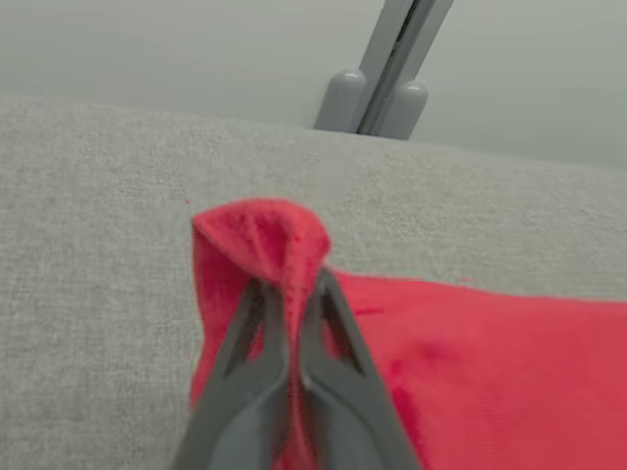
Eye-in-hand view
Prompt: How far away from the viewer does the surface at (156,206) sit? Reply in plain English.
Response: The camera sees the surface at (156,206) at a depth of 235 mm.

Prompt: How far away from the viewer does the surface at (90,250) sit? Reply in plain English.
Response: The camera sees the surface at (90,250) at a depth of 207 mm.

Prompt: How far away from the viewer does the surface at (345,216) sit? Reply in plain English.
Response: The camera sees the surface at (345,216) at a depth of 262 mm.

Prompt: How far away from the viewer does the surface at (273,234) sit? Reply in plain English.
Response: The camera sees the surface at (273,234) at a depth of 101 mm.

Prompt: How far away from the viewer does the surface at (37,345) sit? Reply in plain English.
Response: The camera sees the surface at (37,345) at a depth of 174 mm.

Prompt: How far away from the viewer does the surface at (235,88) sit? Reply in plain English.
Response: The camera sees the surface at (235,88) at a depth of 638 mm.

